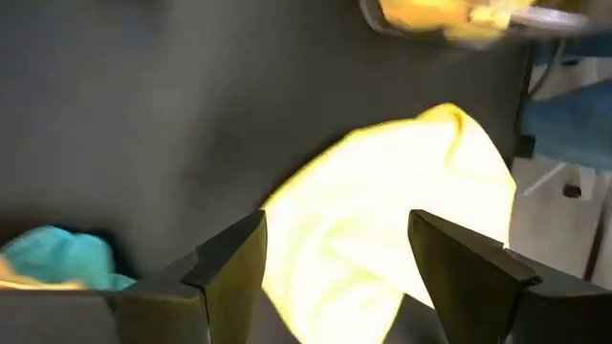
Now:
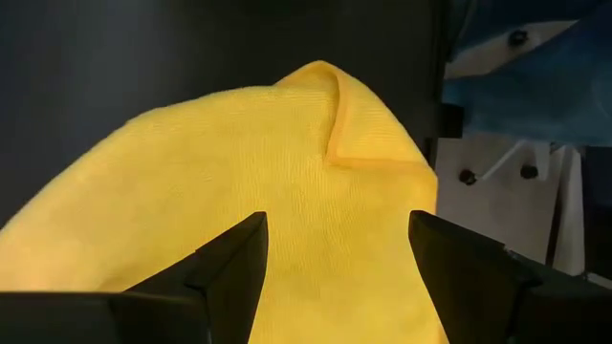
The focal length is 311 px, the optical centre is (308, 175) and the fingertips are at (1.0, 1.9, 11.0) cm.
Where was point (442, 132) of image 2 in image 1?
[517, 153]
